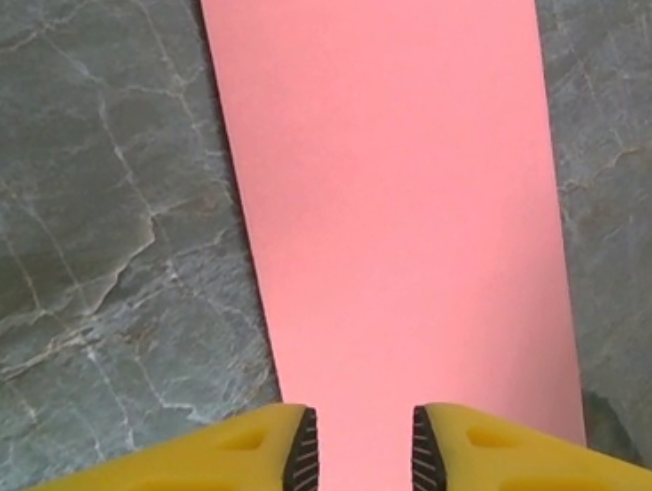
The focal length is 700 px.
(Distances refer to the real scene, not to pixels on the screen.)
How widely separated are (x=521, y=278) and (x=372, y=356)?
52 mm

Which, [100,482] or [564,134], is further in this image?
[564,134]

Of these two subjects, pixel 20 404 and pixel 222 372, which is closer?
pixel 20 404

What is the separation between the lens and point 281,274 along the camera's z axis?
0.14 m

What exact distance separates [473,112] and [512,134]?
16mm

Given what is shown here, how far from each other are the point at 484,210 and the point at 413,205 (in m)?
0.02

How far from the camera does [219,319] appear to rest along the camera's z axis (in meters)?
0.13

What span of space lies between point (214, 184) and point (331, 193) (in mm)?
27

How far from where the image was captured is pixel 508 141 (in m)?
0.17

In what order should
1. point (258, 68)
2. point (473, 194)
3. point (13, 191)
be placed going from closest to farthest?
1. point (13, 191)
2. point (258, 68)
3. point (473, 194)

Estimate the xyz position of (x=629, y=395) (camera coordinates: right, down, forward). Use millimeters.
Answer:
(96, 47, 221)

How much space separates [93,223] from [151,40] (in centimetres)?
3.3

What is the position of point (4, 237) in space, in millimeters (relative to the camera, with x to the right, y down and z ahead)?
(-50, -1, 110)

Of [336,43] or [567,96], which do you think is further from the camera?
[567,96]

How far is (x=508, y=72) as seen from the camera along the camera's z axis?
0.564 ft

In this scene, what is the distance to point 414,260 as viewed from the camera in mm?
161

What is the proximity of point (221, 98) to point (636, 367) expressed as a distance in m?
0.16

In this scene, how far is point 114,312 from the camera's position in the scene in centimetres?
12.2

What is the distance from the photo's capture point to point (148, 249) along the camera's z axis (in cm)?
12.4

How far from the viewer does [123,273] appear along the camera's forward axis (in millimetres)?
122

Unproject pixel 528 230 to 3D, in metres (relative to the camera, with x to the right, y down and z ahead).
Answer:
(0.054, -0.004, 0.184)

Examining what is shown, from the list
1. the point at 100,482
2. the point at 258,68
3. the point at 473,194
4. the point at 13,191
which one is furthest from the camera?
the point at 473,194

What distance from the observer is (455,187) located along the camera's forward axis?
16.6cm
